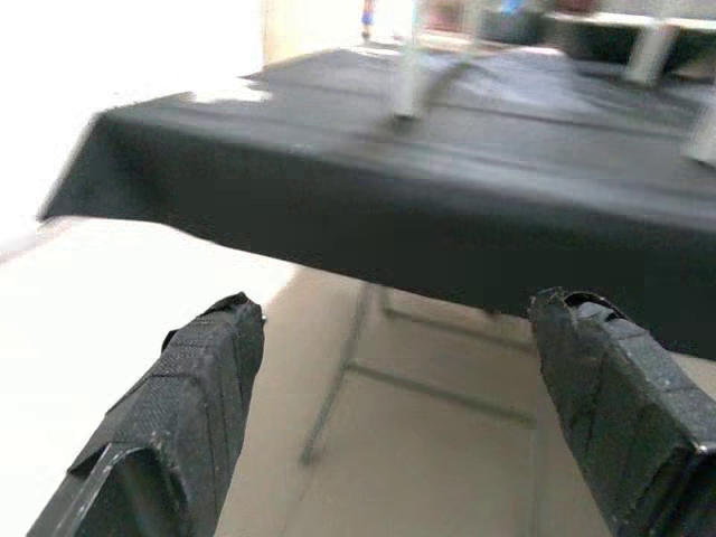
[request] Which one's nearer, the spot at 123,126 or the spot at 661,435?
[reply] the spot at 661,435
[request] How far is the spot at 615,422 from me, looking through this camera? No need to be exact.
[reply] about 3in
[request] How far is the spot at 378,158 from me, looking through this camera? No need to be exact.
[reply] about 15in
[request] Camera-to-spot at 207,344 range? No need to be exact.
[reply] about 3in
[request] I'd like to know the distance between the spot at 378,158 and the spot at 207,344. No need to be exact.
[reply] about 12in
